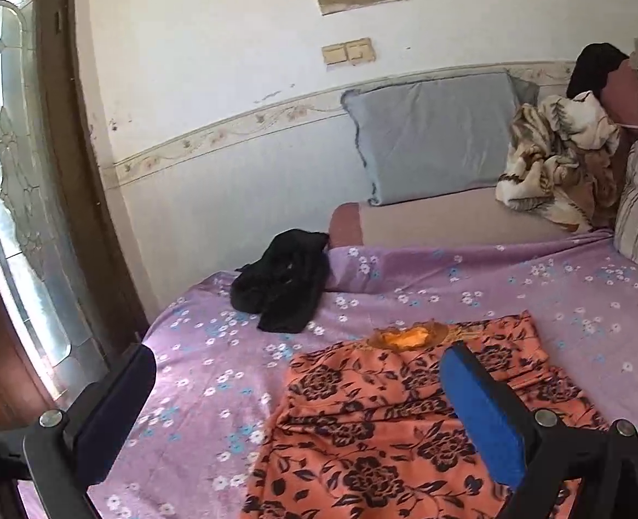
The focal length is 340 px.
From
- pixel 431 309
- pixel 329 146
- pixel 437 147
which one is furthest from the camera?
pixel 329 146

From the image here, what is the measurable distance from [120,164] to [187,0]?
732mm

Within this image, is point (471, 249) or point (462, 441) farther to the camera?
point (471, 249)

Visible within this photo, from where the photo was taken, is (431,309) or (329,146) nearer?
(431,309)

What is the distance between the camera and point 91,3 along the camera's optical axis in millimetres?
926

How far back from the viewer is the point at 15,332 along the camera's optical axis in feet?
2.119

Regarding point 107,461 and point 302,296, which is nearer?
point 107,461

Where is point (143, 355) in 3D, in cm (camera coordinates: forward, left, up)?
(9.3, 5.5, -3.1)

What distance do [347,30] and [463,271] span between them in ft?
2.814

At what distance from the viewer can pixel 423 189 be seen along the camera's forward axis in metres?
0.943

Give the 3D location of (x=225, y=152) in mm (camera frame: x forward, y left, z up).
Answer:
(1124, 330, 382)

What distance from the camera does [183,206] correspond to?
120.5cm

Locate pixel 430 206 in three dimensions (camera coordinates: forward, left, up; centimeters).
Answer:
(90.5, -31.5, 14.8)

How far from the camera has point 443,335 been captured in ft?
1.985

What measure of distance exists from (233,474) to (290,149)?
38.61 inches

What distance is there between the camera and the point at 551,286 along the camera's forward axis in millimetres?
655

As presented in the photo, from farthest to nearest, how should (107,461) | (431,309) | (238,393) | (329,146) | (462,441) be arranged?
(329,146), (431,309), (238,393), (462,441), (107,461)

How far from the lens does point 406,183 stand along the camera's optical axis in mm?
949

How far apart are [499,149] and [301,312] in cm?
76.4

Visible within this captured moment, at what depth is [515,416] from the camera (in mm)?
69

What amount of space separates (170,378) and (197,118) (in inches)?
35.66

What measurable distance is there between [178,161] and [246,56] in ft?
1.527

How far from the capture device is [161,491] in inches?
13.63
